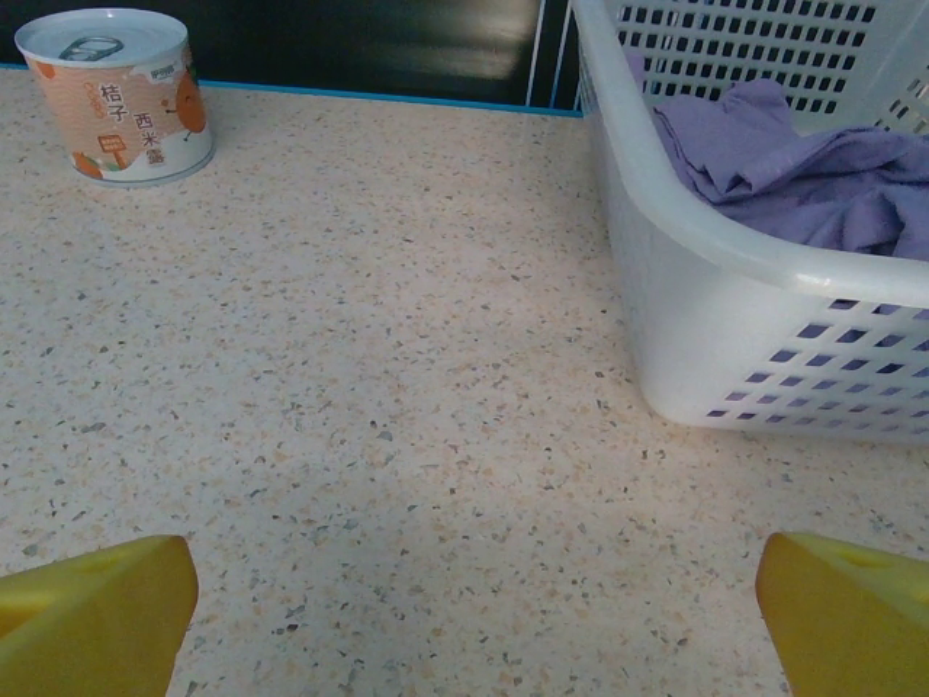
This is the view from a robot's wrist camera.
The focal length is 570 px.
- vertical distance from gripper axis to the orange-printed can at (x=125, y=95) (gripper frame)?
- I'd say 6.4 centimetres up.
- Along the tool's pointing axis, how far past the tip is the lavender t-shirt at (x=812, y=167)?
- Still 20.0 centimetres.
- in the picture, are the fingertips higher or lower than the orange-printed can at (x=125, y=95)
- In the picture, the fingertips appear lower than the orange-printed can at (x=125, y=95).
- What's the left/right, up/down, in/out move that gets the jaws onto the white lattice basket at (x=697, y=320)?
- Shift 6.5 centimetres right, 0.8 centimetres up and 8.4 centimetres forward.
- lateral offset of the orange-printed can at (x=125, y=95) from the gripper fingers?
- That's 16.5 centimetres left.
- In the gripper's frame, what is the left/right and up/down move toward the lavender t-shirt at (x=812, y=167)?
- Slide 15.5 centimetres right and 3.5 centimetres up.
